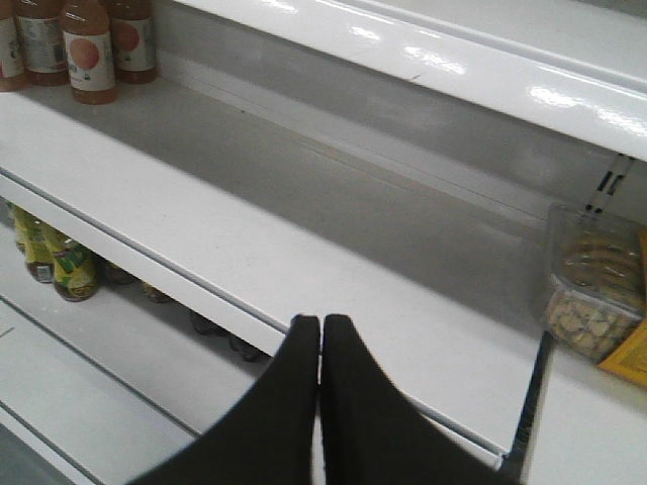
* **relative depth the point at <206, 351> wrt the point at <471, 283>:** 21.7 cm.
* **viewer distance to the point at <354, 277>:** 54.4 cm.
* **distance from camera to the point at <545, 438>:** 42.3 cm.
